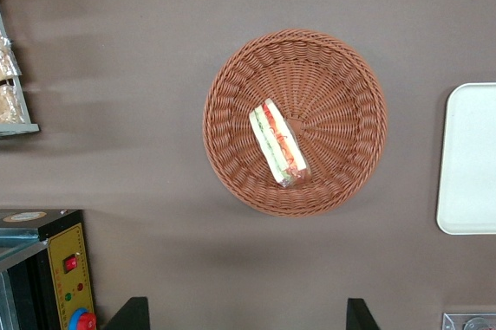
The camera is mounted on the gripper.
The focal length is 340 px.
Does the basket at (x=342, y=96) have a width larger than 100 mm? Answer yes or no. Yes.
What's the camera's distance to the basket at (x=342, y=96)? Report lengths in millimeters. 561 mm.
